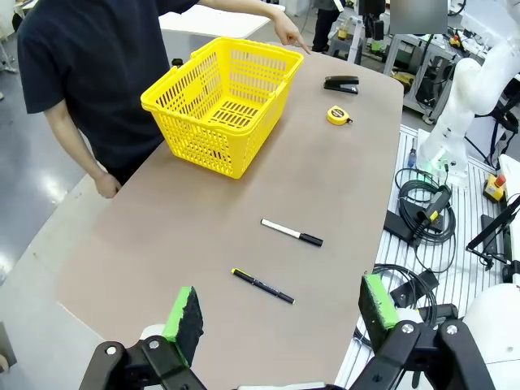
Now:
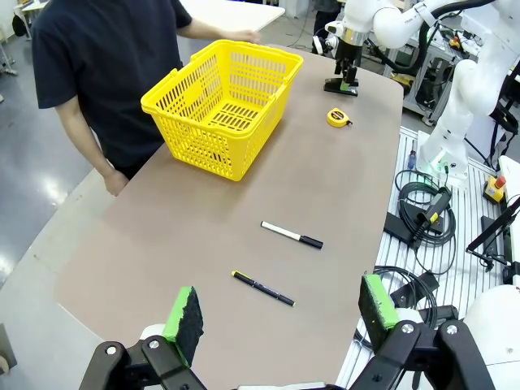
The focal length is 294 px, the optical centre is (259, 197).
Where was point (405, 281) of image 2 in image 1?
[405, 279]
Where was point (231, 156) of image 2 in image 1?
[232, 153]
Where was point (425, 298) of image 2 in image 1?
[425, 296]
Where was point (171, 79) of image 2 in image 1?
[171, 76]
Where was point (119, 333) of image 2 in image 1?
[119, 333]
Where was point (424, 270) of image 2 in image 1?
[424, 268]
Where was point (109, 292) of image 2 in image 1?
[108, 290]
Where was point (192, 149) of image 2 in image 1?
[192, 147]
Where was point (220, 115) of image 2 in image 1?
[220, 113]
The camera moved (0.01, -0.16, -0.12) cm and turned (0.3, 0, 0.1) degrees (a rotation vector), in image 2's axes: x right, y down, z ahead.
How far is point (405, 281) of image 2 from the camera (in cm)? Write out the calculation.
In image 1: (405, 279)
Lens distortion: too large to triangulate
Depth by eye ~ 70.3 cm
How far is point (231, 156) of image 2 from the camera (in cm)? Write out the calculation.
In image 1: (232, 153)
Lens distortion: small
With the camera's turn undone = (232, 153) rotated by (-0.3, 0, -0.1) degrees = (232, 155)
Disparity in x = 232 - 231 = 1 px, too small to triangulate
Depth by eye ~ 58.1 cm
